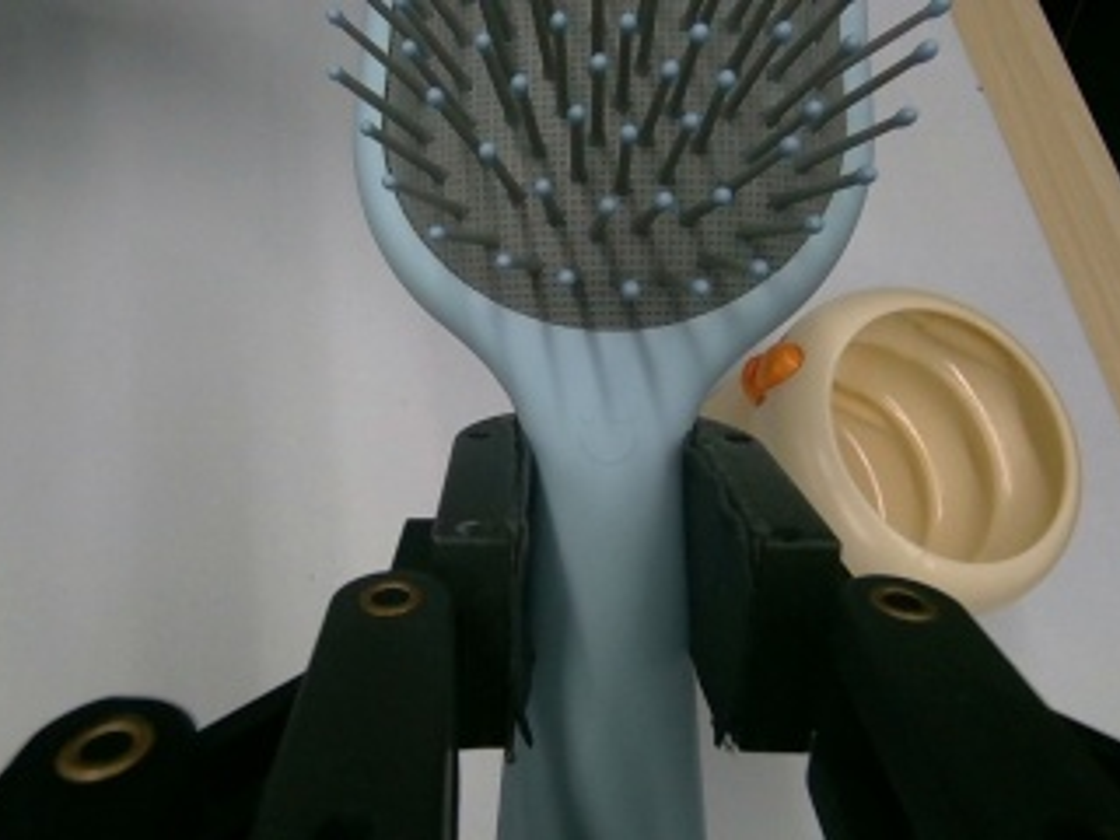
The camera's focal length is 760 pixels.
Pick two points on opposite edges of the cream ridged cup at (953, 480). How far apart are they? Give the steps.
Actual size ≈ 9.6 cm
Opposite edges: (827, 304), (1029, 585)
Size in the image = √((1029 - 827)² + (585 - 304)²) = 346 px
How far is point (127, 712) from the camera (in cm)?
5.7
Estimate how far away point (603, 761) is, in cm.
8.3
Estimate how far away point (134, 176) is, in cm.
30.3
